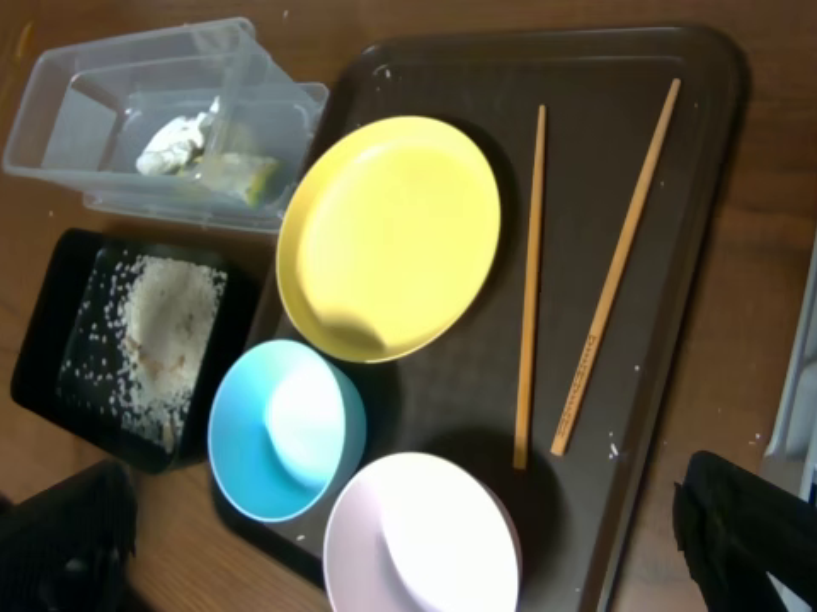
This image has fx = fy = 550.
Project the fingertip-to-light-blue bowl at (286, 419) vector onto the approach axis: how long is it?
(A) 27.3 centimetres
(B) 13.7 centimetres
A
The light-blue bowl at (286, 419) is to the right of the end effector, true?
(A) No
(B) Yes
A
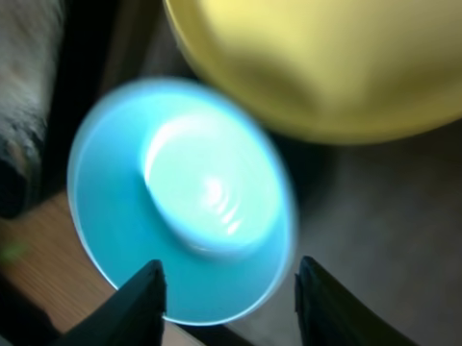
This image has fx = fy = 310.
Project the fingertip-to-light-blue bowl at (226, 265) vector onto the approach axis: how long is it?
(A) 4.7 centimetres
(B) 7.0 centimetres
B
The yellow plate at (350, 71) is to the right of the end effector, true?
(A) No
(B) Yes
B
